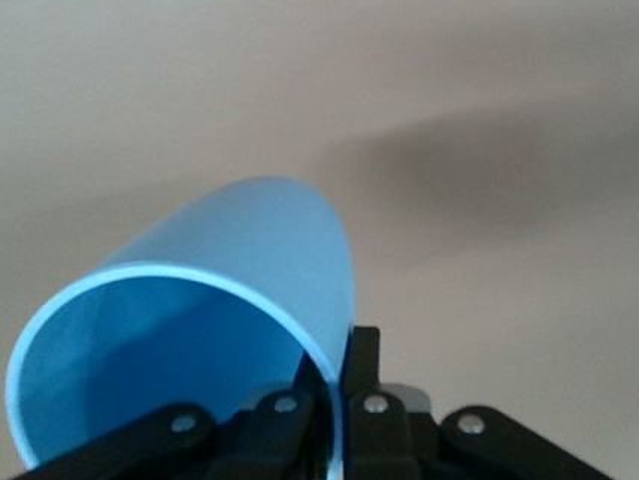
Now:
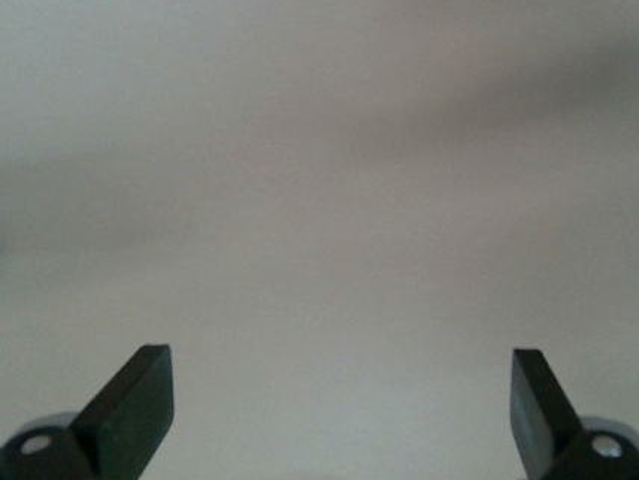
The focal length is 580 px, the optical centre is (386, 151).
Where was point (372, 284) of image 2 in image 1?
hidden
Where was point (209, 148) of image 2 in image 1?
[37, 221]
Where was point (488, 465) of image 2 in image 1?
out of view
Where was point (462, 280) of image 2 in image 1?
hidden
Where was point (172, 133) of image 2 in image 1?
out of view
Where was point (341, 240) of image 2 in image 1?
hidden
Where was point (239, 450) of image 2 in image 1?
out of view
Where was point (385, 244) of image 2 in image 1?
hidden
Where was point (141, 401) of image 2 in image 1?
on the gripper
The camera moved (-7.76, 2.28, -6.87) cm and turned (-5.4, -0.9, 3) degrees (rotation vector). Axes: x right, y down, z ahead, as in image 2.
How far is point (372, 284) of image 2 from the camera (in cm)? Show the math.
Match in image 1: hidden, so can't triangulate
Depth ≈ 48.3 cm
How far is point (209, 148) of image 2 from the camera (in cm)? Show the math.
Match in image 1: (37, 221)
Lens distortion: small
Without the rotation = (37, 221) rotated by (5.4, 0.9, -3) degrees = (55, 183)
Shift in x = 55 - 209 = -154 px
Pixels from centre = 55 - 386 = -331 px
Depth = (focal length * move right - pixels from centre * move ahead) / shift = (580 * (-7.76) - (-331) * (-6.87)) / (-154) = (-4500.8 - 2273.97) / (-154) = -6774.77 / (-154) = 44.0 cm
